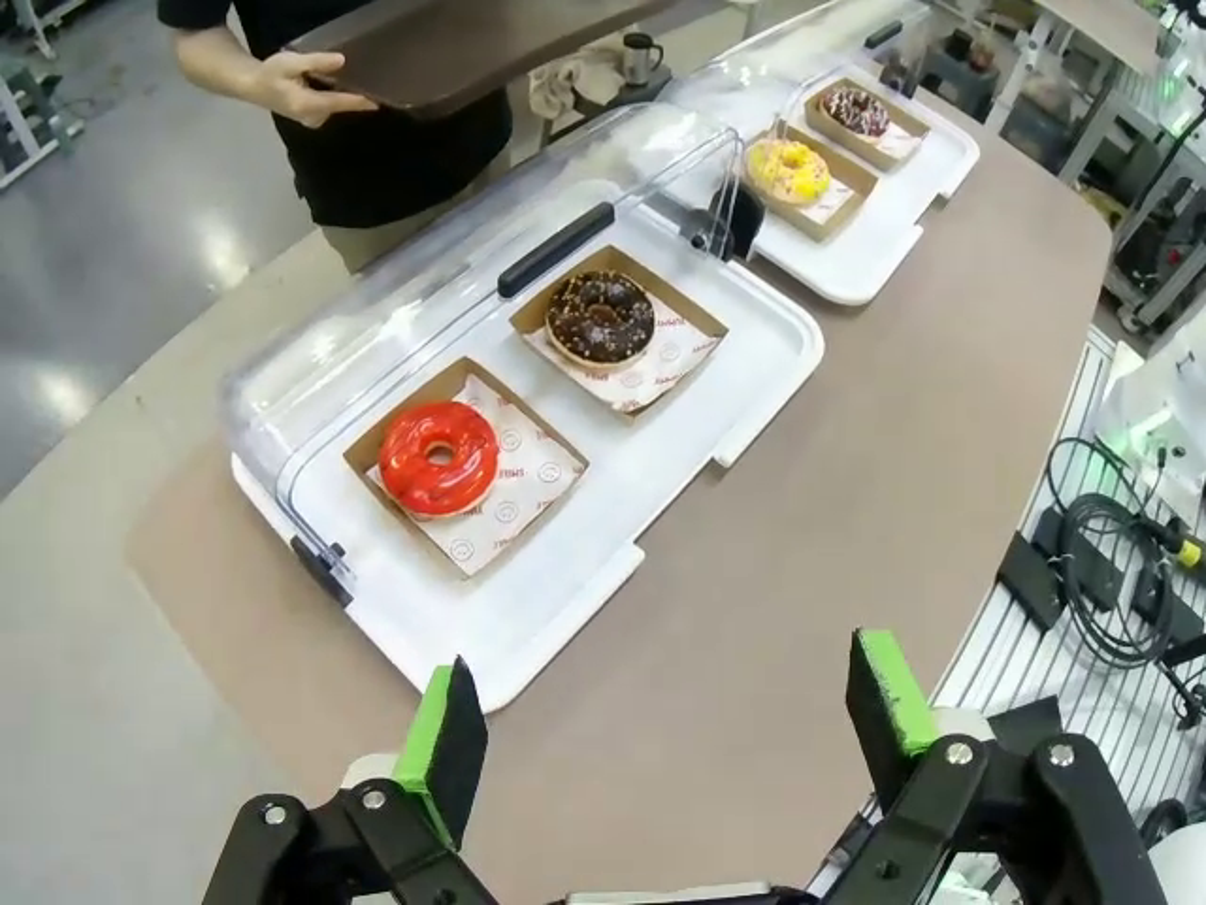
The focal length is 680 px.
Query: Width of the chocolate donut at pixel (602, 317) please.
1. 20 cm 2. 4 cm 3. 9 cm
Result: 3
Query: Which is closest to the camera between the red donut at pixel (440, 457) and the dark sprinkled donut at pixel (860, 112)?
1. the dark sprinkled donut 2. the red donut
Result: 2
Query: Give the depth of the yellow donut at pixel (788, 170) relative to the camera.
1. 45 cm 2. 67 cm 3. 20 cm 4. 30 cm
Result: 2
